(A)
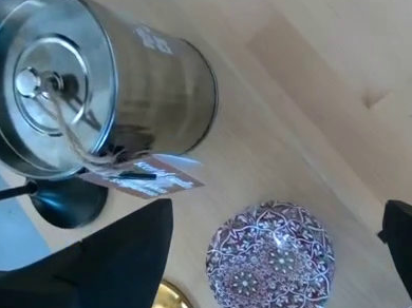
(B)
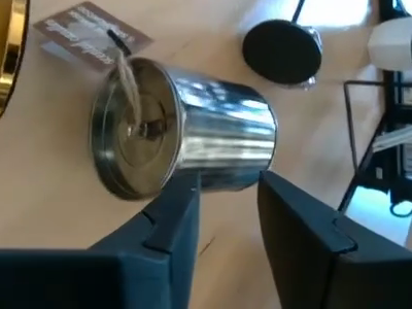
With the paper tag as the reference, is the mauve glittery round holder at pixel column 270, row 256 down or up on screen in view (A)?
down
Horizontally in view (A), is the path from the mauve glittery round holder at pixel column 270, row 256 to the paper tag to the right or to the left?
left
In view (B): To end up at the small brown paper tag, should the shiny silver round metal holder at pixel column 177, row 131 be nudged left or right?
left
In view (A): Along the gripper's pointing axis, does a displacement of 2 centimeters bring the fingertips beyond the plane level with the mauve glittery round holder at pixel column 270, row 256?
Nope.
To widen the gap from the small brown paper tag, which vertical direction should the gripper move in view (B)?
down
